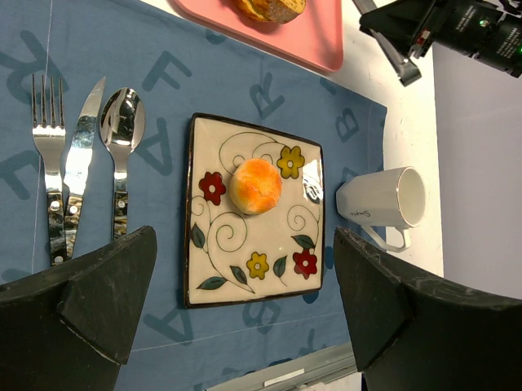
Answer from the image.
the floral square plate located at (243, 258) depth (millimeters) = 385
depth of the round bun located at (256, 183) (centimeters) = 36
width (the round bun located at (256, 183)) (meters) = 0.06
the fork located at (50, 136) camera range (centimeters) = 28
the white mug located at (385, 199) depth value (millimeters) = 431
